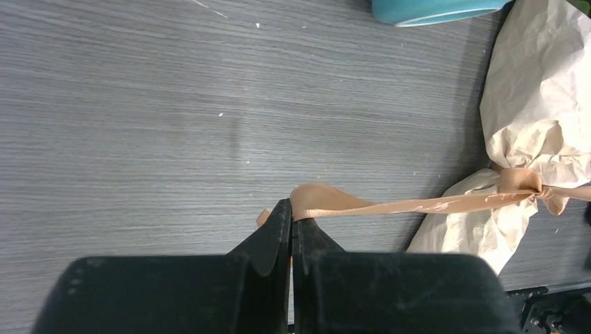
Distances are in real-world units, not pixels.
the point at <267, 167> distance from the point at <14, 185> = 0.18 m
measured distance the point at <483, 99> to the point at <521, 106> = 0.04 m
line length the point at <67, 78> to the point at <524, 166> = 0.39 m
